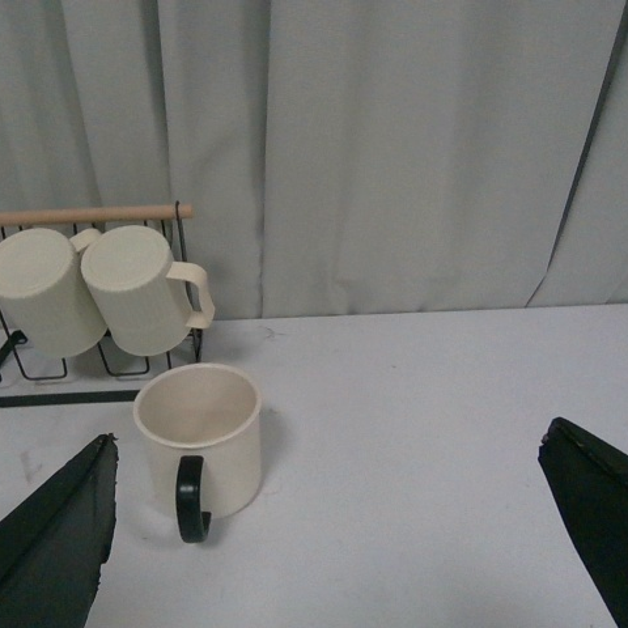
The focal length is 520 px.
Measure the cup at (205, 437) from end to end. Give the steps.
Real span: about 11.8 cm
Endpoints: (186, 365), (226, 514)
Apparent span = sqrt((226 - 186)^2 + (514 - 365)^2) = 154 px
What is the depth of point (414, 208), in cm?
55.4
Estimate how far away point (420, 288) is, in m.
0.623
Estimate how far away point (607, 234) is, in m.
0.573
